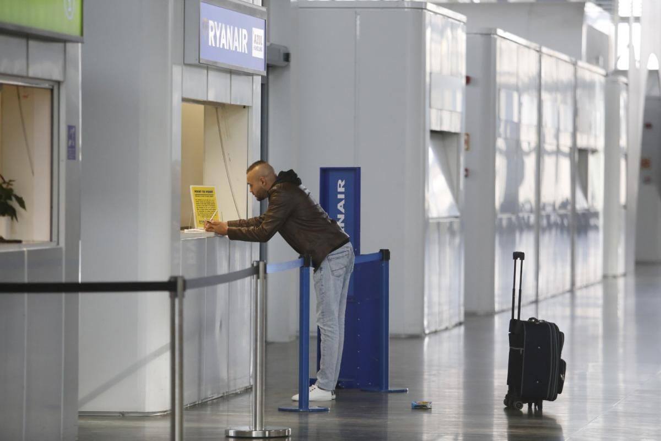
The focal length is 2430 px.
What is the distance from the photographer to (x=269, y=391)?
18281 mm

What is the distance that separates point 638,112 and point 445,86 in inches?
880

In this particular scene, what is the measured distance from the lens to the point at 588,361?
22.2 metres

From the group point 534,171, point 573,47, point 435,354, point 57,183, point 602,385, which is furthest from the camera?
point 573,47

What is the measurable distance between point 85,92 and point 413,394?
3.86 meters

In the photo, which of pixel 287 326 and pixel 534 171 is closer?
pixel 287 326

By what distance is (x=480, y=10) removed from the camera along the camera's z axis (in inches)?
1612

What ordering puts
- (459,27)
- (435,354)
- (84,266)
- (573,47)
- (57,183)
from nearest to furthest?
(57,183), (84,266), (435,354), (459,27), (573,47)

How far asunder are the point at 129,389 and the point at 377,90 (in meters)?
10.3

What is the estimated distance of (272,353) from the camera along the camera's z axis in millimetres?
22906

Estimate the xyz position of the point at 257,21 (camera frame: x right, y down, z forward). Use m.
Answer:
(-0.54, -1.47, 17.98)

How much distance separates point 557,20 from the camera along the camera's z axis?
42.0 m

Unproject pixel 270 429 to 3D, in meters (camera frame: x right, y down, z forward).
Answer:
(-0.37, 1.27, 14.79)

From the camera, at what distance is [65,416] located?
1365cm

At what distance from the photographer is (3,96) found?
13.3m

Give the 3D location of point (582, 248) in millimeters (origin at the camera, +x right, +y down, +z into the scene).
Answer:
(4372, 492, 42125)

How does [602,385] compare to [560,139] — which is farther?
[560,139]

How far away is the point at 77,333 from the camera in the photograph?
13930 millimetres

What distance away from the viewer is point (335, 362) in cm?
1706

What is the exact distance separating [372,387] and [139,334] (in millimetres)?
3114

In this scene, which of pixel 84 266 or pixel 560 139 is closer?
pixel 84 266

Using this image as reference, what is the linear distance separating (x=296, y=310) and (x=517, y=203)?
8690mm

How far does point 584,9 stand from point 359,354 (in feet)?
79.9
